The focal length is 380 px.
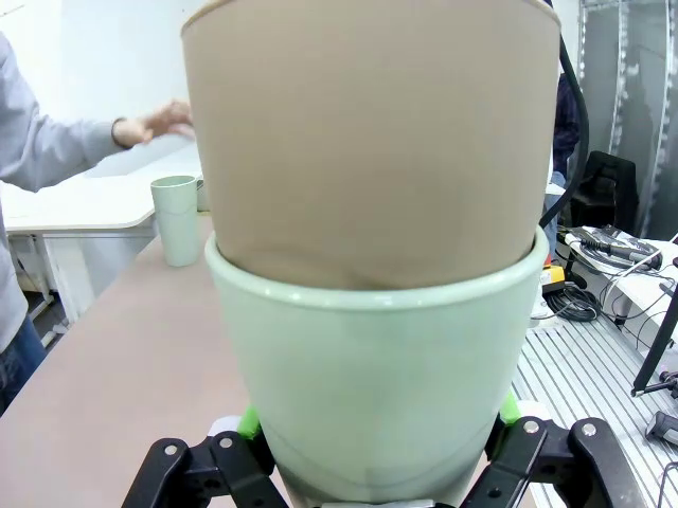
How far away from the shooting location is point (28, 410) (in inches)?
13.01

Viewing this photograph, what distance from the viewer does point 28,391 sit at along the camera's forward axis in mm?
358

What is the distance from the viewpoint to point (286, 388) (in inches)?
2.98

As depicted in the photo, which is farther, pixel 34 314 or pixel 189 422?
pixel 34 314

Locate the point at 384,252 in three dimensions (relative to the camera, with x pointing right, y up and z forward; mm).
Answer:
(6, 3, 61)

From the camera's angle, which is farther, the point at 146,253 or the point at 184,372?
the point at 146,253

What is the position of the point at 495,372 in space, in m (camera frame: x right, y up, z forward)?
(0.032, -0.021, 0.078)

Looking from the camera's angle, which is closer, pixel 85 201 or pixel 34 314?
pixel 85 201

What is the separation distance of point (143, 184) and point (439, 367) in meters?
1.511

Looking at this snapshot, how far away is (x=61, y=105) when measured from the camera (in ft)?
4.432

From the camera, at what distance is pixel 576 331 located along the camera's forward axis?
772mm

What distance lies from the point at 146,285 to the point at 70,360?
0.733ft

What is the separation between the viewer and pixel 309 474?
8.9 cm

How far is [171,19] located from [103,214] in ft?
8.012

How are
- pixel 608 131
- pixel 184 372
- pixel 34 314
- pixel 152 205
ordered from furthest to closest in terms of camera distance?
pixel 608 131 > pixel 34 314 > pixel 152 205 > pixel 184 372

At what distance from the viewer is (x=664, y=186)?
2.099m

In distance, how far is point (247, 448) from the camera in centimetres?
9.3

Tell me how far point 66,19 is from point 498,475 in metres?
2.181

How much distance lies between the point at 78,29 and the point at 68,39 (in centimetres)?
11.8

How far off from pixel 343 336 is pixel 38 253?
9.312 ft

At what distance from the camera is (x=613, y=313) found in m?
0.793

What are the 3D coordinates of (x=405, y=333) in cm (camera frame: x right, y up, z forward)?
(1.0, -1.0, 6.3)

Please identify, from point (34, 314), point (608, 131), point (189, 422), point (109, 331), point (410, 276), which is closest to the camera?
point (410, 276)
